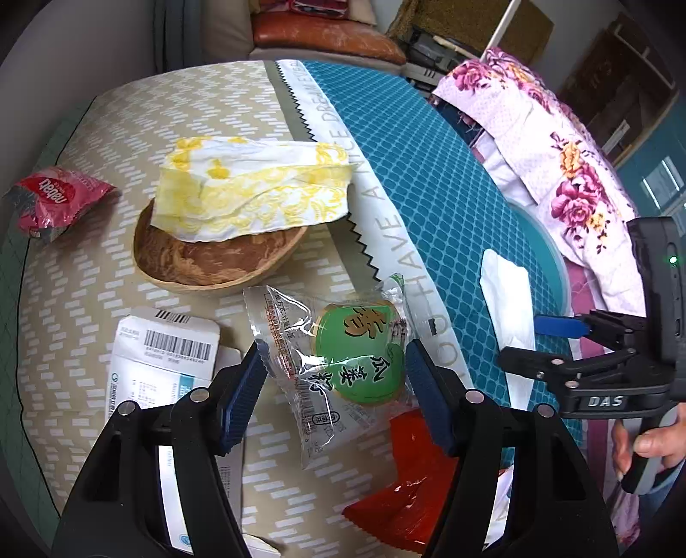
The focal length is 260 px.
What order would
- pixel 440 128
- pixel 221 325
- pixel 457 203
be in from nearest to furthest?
pixel 221 325 < pixel 457 203 < pixel 440 128

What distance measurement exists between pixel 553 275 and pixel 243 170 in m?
0.524

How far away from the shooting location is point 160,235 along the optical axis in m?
0.134

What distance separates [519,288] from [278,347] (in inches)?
8.38

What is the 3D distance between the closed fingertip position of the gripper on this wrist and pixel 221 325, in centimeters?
6.5

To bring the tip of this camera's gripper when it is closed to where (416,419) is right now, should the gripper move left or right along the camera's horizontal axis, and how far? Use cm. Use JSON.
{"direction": "right", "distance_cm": 4.4}

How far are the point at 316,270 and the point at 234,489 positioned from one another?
0.144 m

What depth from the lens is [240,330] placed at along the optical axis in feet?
0.459

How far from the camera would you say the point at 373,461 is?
12.7 centimetres

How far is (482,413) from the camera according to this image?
6.1 cm

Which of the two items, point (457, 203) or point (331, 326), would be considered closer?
point (331, 326)

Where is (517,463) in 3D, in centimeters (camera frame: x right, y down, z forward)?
(5.3, 5.4, 4.8)

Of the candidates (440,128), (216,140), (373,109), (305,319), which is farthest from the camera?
(440,128)

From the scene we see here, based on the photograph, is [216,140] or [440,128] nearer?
[216,140]

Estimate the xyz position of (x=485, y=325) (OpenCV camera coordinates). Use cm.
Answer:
(12.1, 3.7, 18.5)

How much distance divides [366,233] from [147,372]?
167mm

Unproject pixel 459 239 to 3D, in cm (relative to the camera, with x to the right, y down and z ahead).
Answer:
(11.1, -3.6, 21.6)

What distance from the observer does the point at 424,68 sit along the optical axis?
1061mm

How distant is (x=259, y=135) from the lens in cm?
21.1

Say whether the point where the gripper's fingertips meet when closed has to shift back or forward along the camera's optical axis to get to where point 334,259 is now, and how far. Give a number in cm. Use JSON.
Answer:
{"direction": "forward", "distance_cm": 4.4}

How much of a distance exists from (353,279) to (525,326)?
0.522 ft

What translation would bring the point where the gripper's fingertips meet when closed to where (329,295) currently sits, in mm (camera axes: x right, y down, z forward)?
(-3, -25, 32)

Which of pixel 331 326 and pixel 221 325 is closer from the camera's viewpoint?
pixel 331 326

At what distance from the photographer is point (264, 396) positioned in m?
0.130

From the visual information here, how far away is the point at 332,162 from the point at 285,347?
0.380 ft

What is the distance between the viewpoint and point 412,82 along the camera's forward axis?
112.0cm

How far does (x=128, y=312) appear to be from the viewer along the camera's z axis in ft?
0.412
